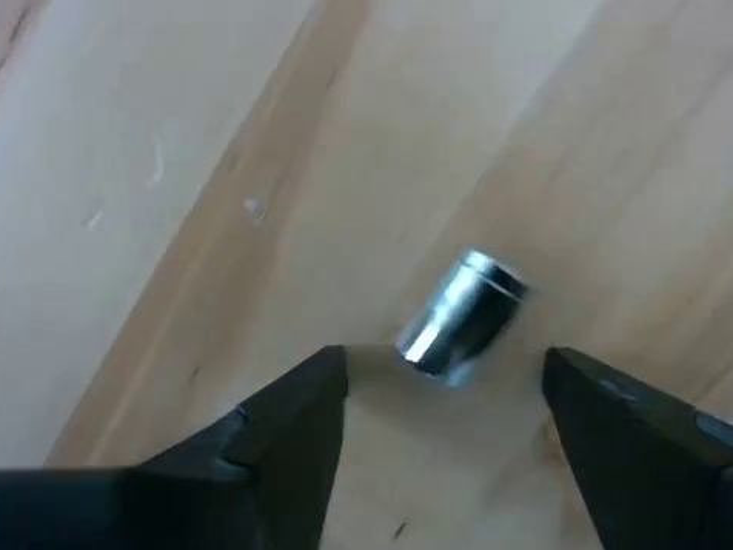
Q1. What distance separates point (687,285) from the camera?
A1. Looks like 0.097 m.

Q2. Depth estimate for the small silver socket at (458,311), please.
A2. About 0.099 m from the camera.

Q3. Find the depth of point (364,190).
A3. Maybe 0.100 m.

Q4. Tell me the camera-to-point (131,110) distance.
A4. I'd say 0.102 m.

